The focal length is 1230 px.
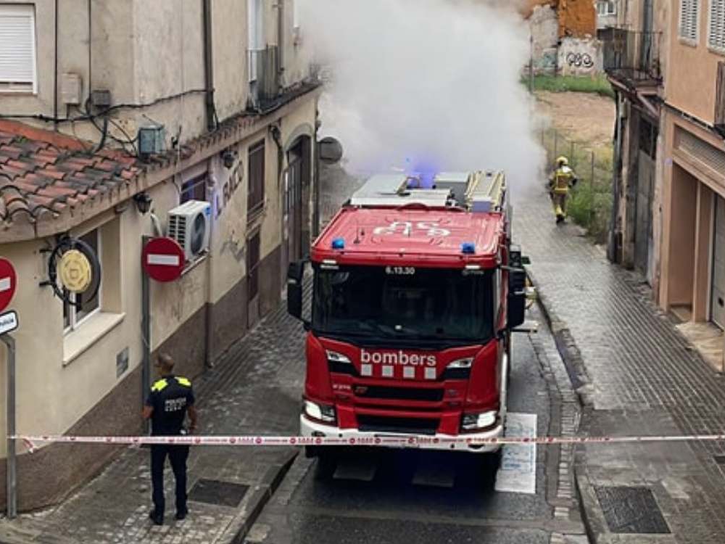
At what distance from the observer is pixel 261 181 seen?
2114cm

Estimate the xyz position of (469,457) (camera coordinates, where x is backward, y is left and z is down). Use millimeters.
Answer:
(-14224, -1238, 2145)

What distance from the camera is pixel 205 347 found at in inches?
695

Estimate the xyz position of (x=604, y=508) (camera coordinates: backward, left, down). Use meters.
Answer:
(-12.58, -2.48, 2.42)

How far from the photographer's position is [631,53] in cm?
2563

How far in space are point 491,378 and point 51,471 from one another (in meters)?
4.49

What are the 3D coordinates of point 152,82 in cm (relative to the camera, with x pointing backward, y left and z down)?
(-1439, 246, -222)

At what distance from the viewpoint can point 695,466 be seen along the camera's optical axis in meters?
13.8

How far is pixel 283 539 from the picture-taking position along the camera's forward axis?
39.5ft

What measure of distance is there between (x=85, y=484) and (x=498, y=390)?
4419 millimetres

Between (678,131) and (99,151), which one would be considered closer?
(99,151)

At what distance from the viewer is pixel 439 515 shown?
12670 millimetres

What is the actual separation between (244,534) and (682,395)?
24.3ft

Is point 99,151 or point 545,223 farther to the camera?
point 545,223

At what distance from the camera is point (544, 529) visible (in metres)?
12.4

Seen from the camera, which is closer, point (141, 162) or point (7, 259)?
point (7, 259)

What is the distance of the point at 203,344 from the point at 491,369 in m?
6.12

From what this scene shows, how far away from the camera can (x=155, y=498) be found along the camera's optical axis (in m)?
11.9

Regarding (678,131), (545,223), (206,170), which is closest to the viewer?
(206,170)

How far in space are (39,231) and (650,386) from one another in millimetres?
9614

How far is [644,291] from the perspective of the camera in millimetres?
24521

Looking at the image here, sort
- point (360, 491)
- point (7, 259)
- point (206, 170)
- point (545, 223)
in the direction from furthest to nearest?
point (545, 223) → point (206, 170) → point (360, 491) → point (7, 259)

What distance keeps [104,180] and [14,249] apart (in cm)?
184
